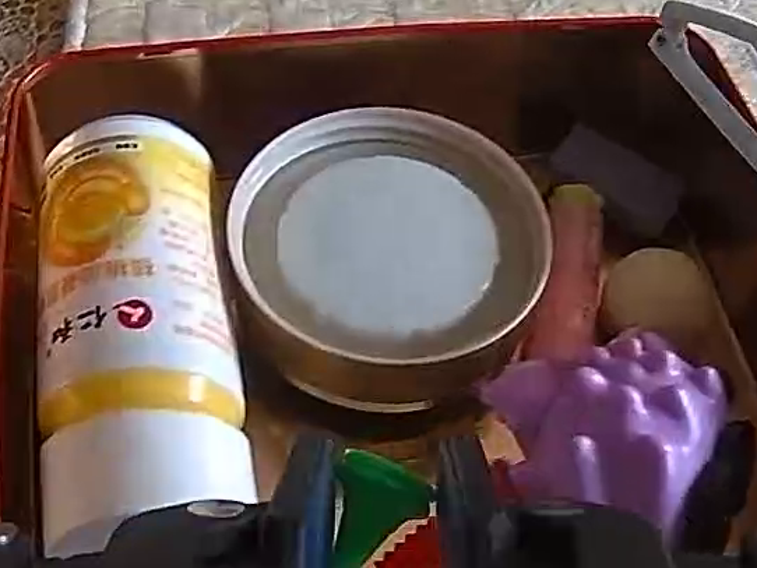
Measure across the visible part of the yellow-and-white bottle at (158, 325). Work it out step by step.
Real span: about 4.1 cm
Opposite edges: (38, 343), (227, 316)
Apparent span = sqrt((227 - 38)^2 + (343 - 316)^2) = 191 px
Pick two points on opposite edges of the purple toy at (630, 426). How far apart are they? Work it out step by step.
Real span: about 5.1 cm
Opposite edges: (482, 390), (712, 447)
Apparent span = sqrt((712 - 482)^2 + (447 - 390)^2) = 237 px
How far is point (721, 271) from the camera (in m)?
0.278
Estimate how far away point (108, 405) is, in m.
0.200
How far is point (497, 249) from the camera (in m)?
0.251
